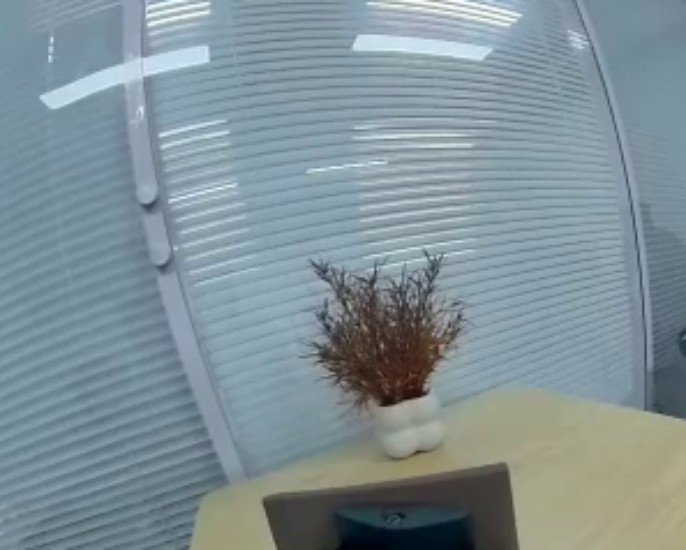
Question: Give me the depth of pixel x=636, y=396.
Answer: Depth: 740 mm.

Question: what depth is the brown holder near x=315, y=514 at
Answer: Its depth is about 90 mm.

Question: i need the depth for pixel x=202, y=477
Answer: Depth: 523 mm.

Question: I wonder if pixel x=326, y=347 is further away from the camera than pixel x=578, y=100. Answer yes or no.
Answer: no

